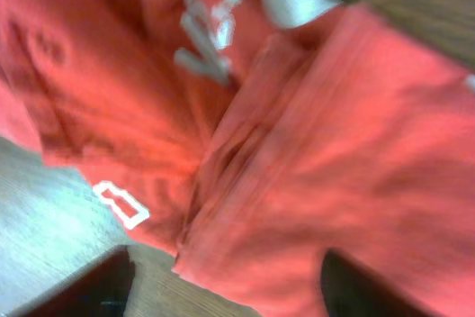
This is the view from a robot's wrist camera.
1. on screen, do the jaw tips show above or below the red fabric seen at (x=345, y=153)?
below
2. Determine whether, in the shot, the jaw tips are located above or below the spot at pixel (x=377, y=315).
above
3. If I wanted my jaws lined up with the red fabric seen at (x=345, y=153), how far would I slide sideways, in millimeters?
right 54 mm
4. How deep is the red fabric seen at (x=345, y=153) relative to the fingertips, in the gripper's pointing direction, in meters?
0.049 m
